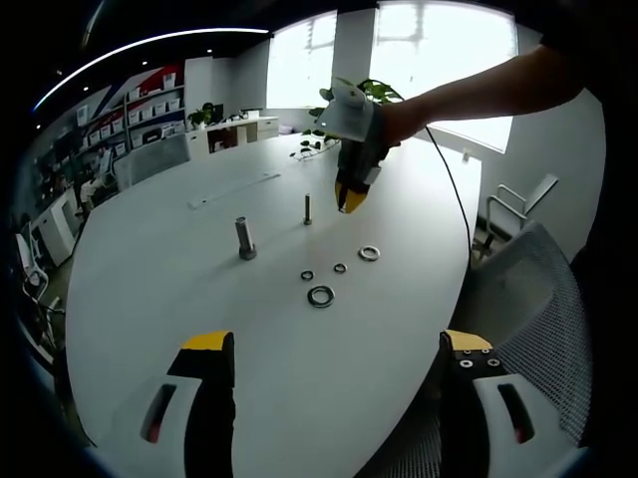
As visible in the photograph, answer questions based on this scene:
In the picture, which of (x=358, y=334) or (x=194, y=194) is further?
(x=194, y=194)

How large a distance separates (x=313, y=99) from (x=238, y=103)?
206.5cm

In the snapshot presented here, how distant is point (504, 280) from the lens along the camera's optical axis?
0.775 feet

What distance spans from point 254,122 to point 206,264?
9.151 feet

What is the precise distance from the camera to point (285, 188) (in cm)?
54.4

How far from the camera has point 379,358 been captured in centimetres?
20.2

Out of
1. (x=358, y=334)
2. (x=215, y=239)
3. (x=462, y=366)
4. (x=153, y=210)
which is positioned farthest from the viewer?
(x=153, y=210)

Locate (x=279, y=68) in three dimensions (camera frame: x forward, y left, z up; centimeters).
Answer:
(261.3, 86.3, 302.8)

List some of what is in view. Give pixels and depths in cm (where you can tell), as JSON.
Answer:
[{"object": "large washer", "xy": [320, 296], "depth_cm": 27.0}, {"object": "mesh chair", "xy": [538, 299]}, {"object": "large bolt", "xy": [244, 239], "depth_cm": 29.9}]

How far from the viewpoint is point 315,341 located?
0.22m

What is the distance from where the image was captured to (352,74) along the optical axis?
2.06 m

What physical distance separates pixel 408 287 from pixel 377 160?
0.19 m

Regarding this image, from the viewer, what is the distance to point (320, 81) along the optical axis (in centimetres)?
242.8

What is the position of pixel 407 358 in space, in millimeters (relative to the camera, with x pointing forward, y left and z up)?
(202, -88, -129)

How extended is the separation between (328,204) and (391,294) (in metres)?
0.27

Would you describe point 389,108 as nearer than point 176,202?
Yes

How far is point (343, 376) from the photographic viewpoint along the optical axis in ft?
0.61

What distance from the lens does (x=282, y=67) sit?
2.58 meters
